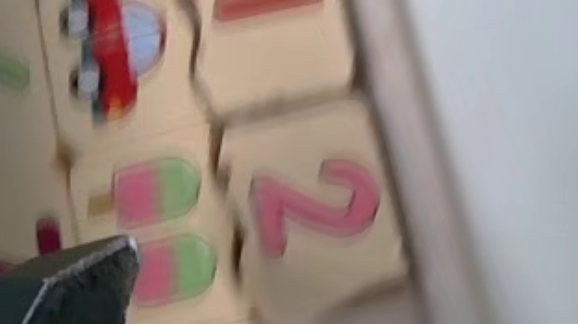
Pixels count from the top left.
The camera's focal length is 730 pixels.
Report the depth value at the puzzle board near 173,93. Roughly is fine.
Depth: 13 centimetres.
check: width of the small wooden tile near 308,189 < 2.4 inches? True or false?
True.
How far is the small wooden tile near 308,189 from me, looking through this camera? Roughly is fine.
That's 13 centimetres.
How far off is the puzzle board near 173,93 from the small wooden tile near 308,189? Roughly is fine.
It comes to 3 centimetres.
